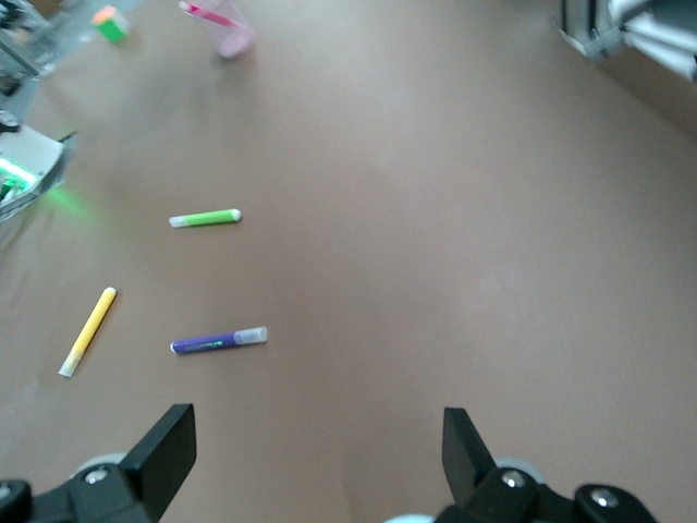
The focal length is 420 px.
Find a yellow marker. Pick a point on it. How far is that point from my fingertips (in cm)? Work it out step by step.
Where the fingertips would meet: at (323, 416), depth: about 16.4 cm
Yellow marker: at (105, 302), depth: about 60.7 cm
Forward = object depth - fingertip depth = 60.7 - 16.4 = 44.3 cm
Right of the fingertips: about -34.6 cm
Down from the fingertips: about -0.3 cm
Straight-line distance = sqrt(forward^2 + right^2 + down^2) = sqrt(44.3^2 + (-34.6)^2 + (-0.3)^2) = 56.2 cm
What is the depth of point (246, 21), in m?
0.907
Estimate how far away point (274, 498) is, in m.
0.368
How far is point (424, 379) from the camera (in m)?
0.363
